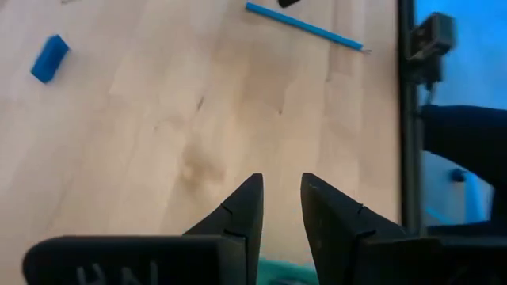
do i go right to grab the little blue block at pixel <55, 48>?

no

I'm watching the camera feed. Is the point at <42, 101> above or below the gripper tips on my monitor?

In the image, the point at <42, 101> is above the gripper tips.

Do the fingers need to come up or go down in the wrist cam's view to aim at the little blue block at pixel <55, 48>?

Up, in the image.

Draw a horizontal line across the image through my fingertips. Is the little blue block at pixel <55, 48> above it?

Yes.

